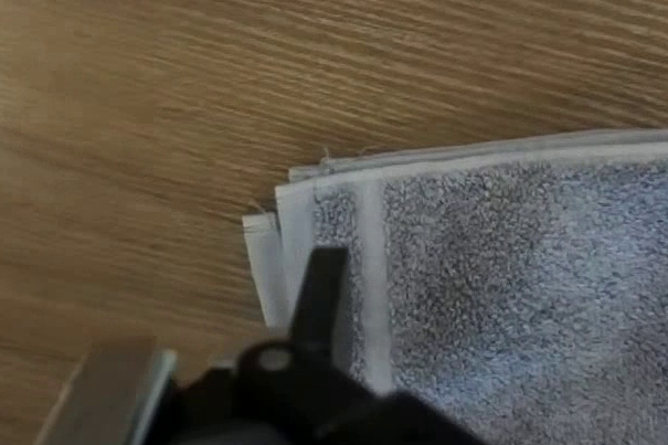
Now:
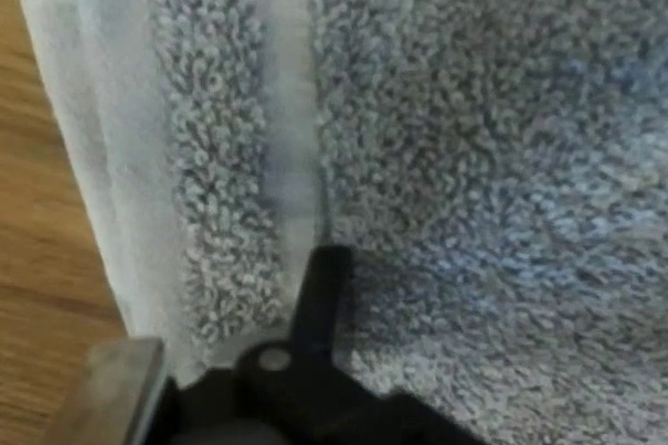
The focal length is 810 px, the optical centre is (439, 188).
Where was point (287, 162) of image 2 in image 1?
[372, 307]
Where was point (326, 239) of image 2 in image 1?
[393, 346]
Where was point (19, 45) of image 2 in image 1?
[234, 258]
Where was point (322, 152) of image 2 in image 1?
[389, 301]
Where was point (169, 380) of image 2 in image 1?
on the gripper
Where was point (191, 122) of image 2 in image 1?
hidden
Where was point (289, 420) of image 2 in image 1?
on the gripper
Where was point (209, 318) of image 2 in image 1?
hidden
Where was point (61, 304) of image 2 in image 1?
hidden
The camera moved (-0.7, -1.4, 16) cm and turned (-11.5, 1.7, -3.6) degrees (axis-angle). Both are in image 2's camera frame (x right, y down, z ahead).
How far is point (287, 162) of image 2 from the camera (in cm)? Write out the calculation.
In image 1: (372, 307)
Lens distortion: small
With the camera's turn undone = (372, 307) rotated by (11.5, -1.7, 3.6) degrees = (346, 139)
Shift in x = 346 - 287 = 59 px
Pixels from centre = 346 - 439 = -93 px
Depth = (focal length · move right - pixels from centre · move ahead) / shift = (810 · (-0.7) - (-93) · 16) / 59 = (-567 - (-1488)) / 59 = 921 / 59 = 15.6 cm
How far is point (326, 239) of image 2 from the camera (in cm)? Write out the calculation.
In image 1: (393, 346)
Lens distortion: small
With the camera's turn undone = (393, 346) rotated by (11.5, -1.7, 3.6) degrees = (365, 178)
Shift in y = 178 - 239 = -61 px
Pixels from centre = 178 - 188 = -10 px
Depth = (focal length · move down - pixels from centre · move ahead) / shift = (810 · (-1.4) - (-10) · 16) / (-61) = (-1134 - (-160)) / (-61) = -974 / (-61) = 16.0 cm
